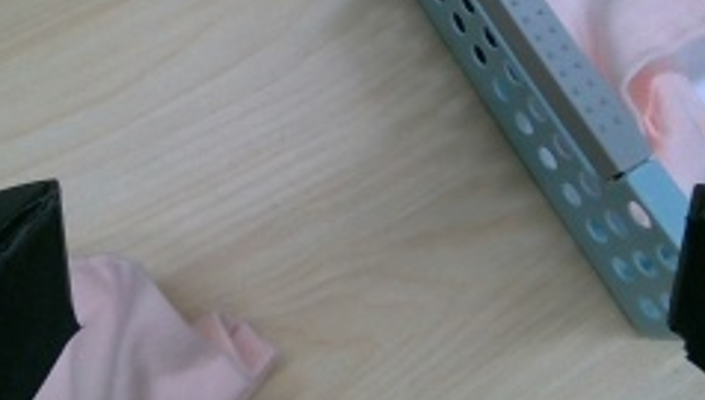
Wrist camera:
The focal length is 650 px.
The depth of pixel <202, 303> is 0.234 metres.
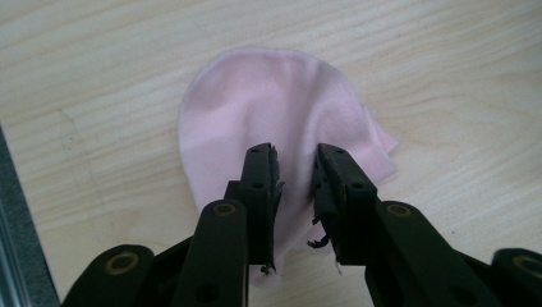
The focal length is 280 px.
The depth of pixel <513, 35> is 0.134 metres.
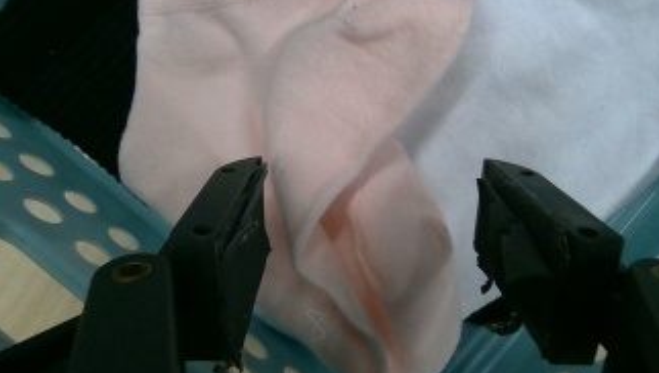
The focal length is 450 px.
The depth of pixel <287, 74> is 0.110 metres.
